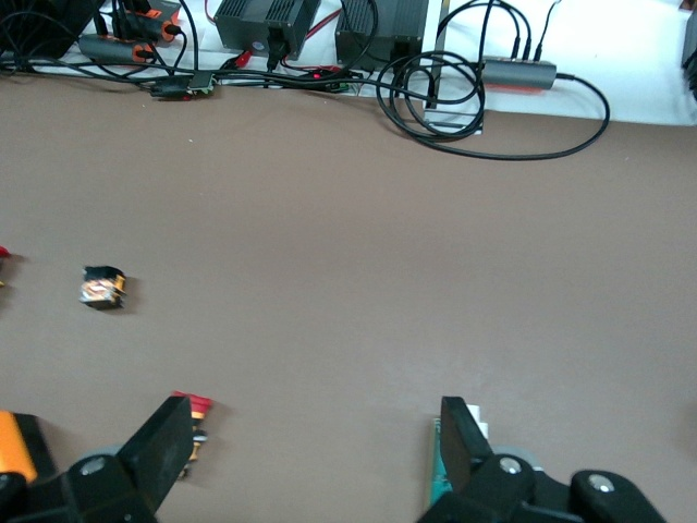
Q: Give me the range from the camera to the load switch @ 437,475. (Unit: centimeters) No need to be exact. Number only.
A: 36
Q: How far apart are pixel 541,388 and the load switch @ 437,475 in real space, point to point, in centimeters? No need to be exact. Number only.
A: 14
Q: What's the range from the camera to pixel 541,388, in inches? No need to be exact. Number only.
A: 16
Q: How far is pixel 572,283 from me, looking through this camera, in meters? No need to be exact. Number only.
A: 0.46
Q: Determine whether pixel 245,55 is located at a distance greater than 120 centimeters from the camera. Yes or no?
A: no
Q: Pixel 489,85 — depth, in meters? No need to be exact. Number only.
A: 0.58
